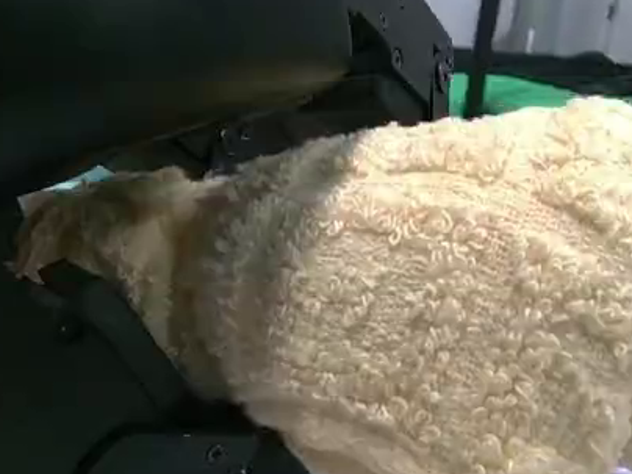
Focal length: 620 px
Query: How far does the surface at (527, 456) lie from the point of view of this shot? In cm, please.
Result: The depth is 8.0 cm.
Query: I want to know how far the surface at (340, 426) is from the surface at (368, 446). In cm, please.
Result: About 0.5 cm apart.
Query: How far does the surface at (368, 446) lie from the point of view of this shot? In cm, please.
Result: Depth: 8.6 cm.
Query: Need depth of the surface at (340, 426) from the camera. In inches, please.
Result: The surface at (340, 426) sits about 3.4 in away.
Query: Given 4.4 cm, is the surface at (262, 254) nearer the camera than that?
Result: nope
